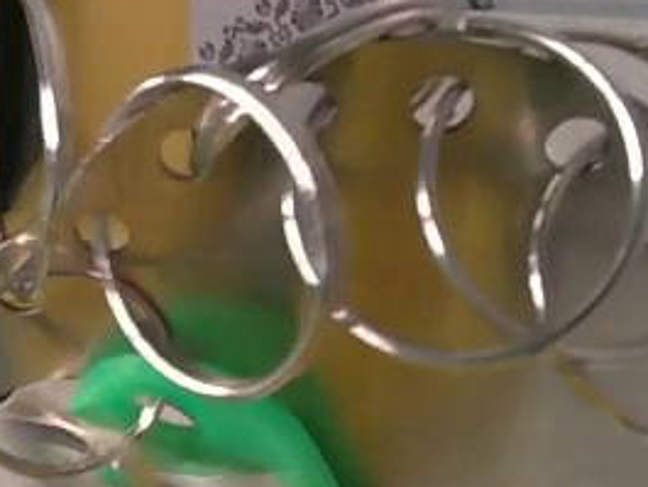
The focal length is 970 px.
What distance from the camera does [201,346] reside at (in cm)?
8.0

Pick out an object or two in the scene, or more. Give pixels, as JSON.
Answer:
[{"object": "green-headed key", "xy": [245, 412]}]

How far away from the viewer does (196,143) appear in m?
0.080

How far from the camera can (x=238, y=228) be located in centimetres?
8.0

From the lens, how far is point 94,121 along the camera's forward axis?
78mm

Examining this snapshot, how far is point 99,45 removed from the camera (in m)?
0.079

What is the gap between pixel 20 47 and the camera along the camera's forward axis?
0.236 ft
